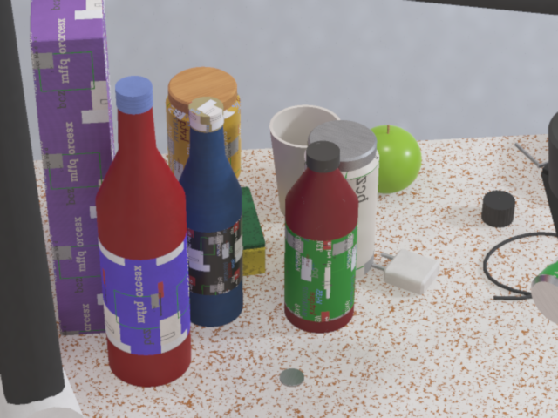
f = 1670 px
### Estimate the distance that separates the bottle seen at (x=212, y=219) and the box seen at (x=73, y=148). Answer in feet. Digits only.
0.5

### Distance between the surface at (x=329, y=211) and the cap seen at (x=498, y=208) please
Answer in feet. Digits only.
0.9

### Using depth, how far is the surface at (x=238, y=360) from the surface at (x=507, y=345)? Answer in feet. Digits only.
0.8

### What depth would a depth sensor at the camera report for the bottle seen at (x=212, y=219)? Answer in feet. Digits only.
4.9

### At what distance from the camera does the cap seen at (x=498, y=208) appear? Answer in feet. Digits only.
5.5

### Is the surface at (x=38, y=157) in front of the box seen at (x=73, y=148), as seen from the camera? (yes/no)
No

